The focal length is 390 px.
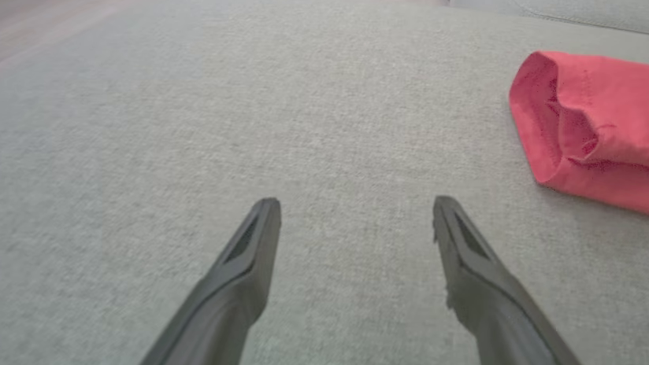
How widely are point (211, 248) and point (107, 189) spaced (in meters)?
0.064

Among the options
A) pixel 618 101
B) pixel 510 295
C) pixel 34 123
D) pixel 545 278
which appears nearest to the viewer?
pixel 510 295

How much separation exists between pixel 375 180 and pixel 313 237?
4.3 cm

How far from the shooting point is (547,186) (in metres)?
0.178

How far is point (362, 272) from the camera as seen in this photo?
0.154m

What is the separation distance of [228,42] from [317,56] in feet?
0.243

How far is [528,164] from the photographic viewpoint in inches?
7.55

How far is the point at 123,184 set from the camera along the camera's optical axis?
190mm

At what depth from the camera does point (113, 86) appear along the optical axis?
9.97 inches

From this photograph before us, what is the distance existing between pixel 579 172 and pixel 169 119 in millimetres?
215

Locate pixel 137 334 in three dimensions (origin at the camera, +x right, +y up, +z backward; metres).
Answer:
(-0.066, -0.054, -0.142)

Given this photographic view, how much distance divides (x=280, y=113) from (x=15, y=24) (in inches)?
56.88

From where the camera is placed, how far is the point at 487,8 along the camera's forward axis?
2.216 feet

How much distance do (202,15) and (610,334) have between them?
1.225ft

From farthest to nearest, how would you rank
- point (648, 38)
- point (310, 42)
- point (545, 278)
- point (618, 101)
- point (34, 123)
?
point (648, 38)
point (310, 42)
point (34, 123)
point (618, 101)
point (545, 278)

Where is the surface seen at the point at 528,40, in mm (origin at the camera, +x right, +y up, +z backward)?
(171, 120, -309)

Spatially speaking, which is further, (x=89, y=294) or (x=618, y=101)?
(x=618, y=101)

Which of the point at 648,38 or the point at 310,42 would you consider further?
the point at 648,38

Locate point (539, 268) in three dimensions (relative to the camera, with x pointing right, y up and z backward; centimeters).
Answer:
(8.9, -3.6, -15.2)

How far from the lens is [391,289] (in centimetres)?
15.0

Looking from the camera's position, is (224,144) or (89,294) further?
(224,144)

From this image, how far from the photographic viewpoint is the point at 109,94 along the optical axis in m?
0.247

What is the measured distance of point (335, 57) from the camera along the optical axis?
0.276 m
